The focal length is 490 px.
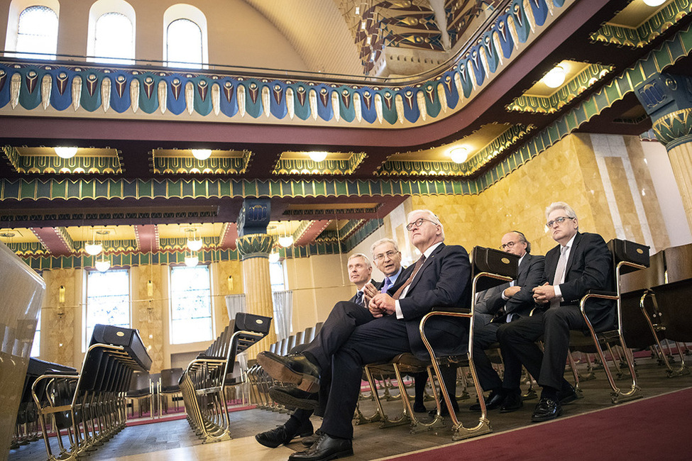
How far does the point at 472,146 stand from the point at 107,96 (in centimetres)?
723

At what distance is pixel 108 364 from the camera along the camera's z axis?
4.69m

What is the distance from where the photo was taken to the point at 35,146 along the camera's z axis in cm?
783

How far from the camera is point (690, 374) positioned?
350 cm

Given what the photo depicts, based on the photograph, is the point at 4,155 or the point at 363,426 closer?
the point at 363,426

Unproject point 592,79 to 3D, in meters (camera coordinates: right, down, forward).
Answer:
(4.07, -2.49, 8.06)

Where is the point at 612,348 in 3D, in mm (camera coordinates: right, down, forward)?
(2995, 1326, 5488)

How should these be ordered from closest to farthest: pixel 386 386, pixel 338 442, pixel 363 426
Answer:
pixel 338 442 → pixel 363 426 → pixel 386 386

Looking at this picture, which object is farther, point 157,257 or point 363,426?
point 157,257

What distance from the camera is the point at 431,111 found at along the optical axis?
30.7ft

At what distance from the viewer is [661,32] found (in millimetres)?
6969

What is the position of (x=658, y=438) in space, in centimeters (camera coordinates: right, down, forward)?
(105, 70, 164)

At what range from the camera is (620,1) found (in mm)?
5773

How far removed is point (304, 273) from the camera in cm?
1612

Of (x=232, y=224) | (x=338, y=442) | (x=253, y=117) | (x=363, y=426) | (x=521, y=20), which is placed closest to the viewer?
(x=338, y=442)

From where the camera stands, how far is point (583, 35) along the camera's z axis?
21.6 ft

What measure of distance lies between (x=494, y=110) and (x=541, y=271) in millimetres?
5413

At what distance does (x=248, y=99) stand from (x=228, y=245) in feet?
25.4

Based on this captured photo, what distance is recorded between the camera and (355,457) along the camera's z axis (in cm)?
230

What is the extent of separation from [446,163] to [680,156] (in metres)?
4.87

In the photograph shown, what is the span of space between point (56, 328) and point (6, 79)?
8.42m

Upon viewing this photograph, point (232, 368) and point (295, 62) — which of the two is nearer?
point (232, 368)

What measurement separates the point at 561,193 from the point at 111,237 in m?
12.4
